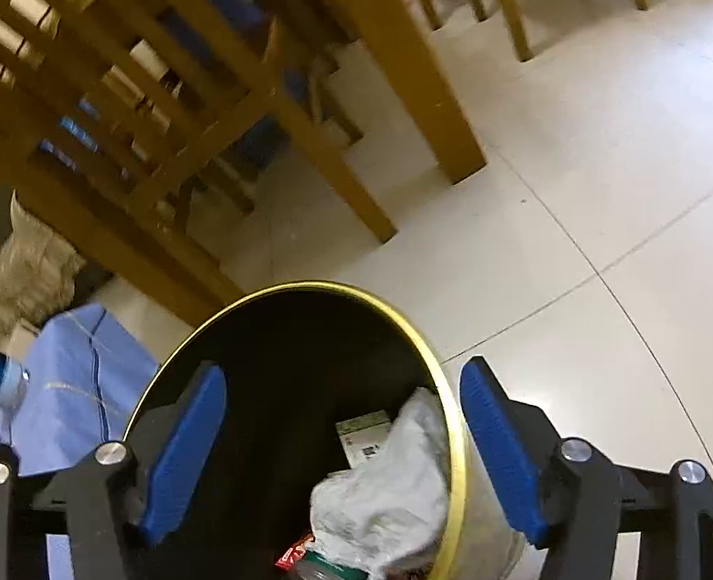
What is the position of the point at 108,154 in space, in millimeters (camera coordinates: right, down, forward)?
(-436, -232, 643)

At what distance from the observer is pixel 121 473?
71mm

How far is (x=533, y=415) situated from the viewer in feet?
0.31

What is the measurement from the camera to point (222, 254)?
1.24m

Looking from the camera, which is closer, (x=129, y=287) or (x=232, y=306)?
(x=232, y=306)

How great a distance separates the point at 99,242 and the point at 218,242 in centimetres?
50.5

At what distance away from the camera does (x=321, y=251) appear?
100.8 centimetres

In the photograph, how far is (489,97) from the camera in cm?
99.6

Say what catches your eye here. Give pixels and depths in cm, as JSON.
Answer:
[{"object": "white crumpled paper", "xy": [385, 494], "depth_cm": 26.7}]

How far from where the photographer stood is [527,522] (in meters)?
0.07

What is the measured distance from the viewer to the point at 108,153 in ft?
2.11

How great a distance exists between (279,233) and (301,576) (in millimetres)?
952

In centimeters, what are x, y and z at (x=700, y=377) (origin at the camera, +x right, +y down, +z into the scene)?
(48.2, 13.4, 45.6)

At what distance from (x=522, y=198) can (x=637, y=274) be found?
0.931ft

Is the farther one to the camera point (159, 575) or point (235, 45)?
point (235, 45)

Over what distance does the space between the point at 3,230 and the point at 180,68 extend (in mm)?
2251

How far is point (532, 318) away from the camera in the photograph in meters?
0.66

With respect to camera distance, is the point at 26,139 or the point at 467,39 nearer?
the point at 26,139
